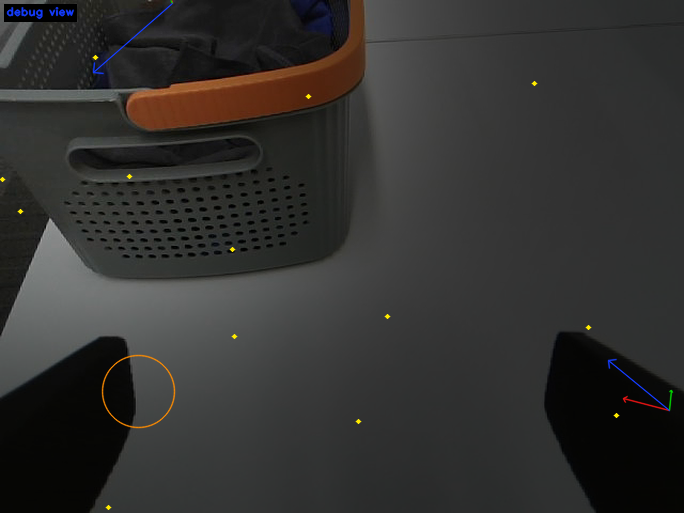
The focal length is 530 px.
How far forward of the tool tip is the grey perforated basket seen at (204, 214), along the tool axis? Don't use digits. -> two hundred fifty-nine millimetres
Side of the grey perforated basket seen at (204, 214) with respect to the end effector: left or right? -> left
